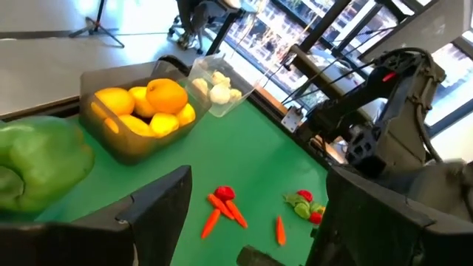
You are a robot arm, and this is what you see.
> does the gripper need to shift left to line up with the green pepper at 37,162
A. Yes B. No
A
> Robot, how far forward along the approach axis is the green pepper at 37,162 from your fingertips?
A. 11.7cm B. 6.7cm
B
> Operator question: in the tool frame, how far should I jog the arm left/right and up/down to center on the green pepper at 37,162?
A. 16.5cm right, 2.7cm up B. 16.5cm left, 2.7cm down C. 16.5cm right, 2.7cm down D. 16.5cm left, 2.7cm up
B
